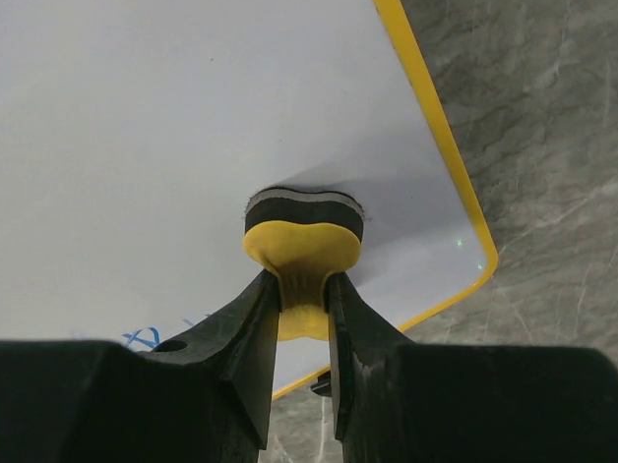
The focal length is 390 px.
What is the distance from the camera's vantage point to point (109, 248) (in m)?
0.165

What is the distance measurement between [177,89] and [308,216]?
6.1 centimetres

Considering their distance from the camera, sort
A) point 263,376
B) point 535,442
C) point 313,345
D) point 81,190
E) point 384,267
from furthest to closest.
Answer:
point 313,345 → point 384,267 → point 81,190 → point 263,376 → point 535,442

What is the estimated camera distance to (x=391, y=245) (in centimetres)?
17.8

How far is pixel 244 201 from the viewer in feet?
0.513

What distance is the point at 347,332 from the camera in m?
0.087

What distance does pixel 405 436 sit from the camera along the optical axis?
0.128 ft

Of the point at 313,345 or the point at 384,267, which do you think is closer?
the point at 384,267

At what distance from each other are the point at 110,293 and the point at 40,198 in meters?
0.051

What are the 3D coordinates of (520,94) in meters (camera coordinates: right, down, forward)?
(0.103, -0.066, 0.183)

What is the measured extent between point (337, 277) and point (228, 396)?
68 millimetres

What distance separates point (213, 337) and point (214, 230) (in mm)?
87

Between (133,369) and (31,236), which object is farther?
(31,236)

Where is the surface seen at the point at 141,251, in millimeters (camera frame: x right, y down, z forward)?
(-72, 8, 166)

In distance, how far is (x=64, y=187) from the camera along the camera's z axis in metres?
0.148

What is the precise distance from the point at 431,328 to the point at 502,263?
0.060 meters

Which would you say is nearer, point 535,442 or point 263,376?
point 535,442

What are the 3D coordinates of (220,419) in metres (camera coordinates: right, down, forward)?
(-0.015, 0.032, 0.065)

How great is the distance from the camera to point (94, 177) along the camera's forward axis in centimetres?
14.7

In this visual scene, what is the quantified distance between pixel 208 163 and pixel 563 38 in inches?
6.63

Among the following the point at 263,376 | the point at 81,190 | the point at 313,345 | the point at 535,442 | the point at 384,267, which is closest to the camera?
the point at 535,442

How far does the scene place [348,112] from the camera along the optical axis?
13.7 cm

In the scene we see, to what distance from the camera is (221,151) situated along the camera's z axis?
0.144 m
